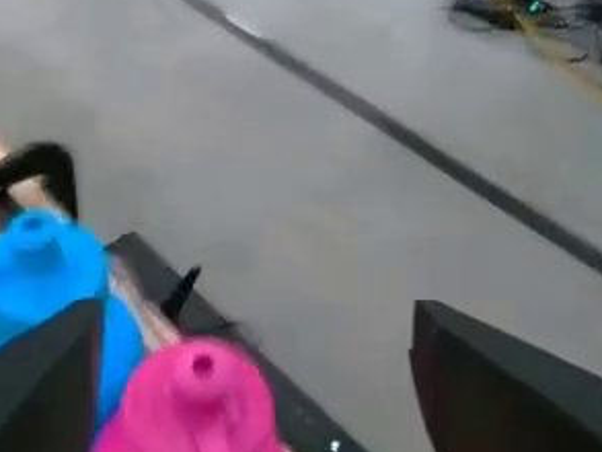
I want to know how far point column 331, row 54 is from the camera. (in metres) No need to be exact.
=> 2.3m
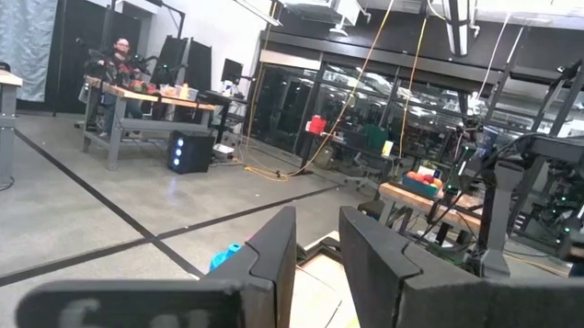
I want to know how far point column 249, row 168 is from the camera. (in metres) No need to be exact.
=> 4.8m
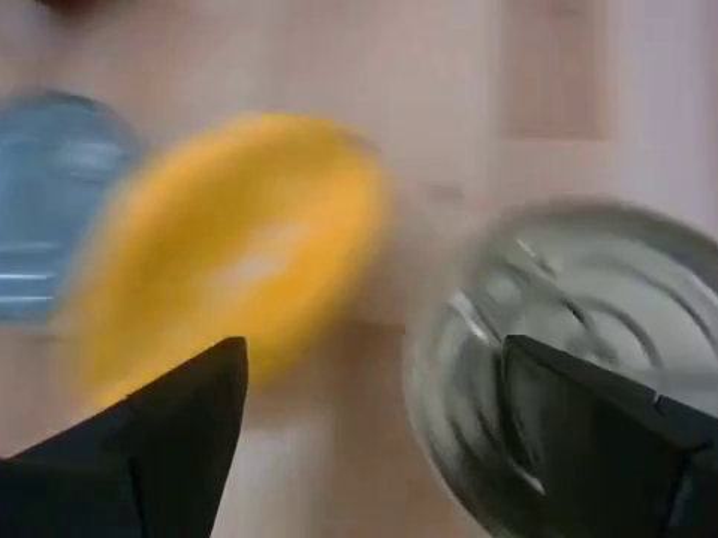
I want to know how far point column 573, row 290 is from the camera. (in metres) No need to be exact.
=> 0.1m
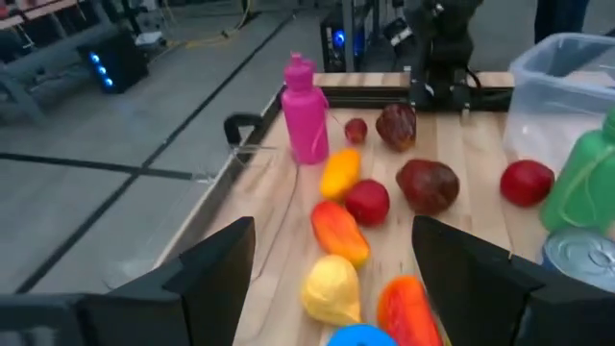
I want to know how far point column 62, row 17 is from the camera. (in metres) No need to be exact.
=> 2.9m
